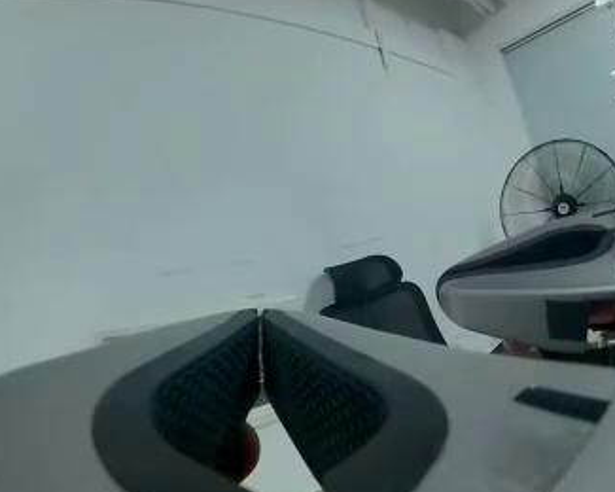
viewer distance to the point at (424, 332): 121.6 centimeters.
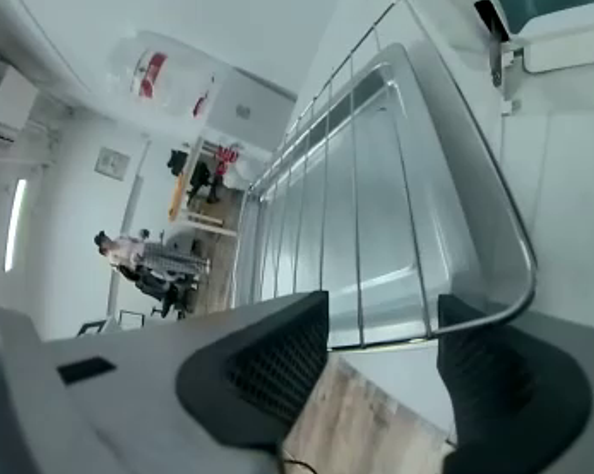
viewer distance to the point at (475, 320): 7.6 centimeters.
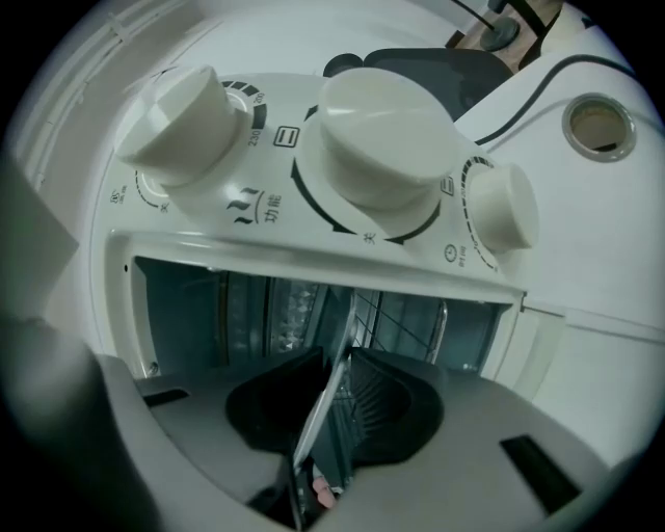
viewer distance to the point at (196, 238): 3.5 centimeters.
